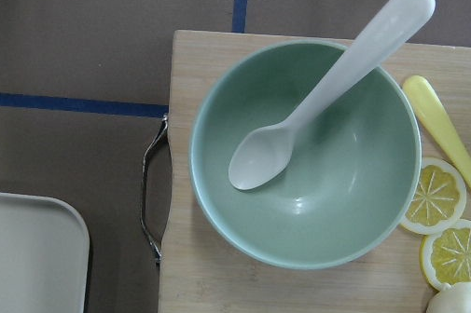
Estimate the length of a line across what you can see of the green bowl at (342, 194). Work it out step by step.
Actual span ≈ 13.5 cm
Opposite edges: (205, 98), (403, 213)
Span in pixels = √((403 − 205)² + (213 − 98)²) = 229 px
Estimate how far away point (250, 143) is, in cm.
29.0
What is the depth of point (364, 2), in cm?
33.5
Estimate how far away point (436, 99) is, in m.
0.324
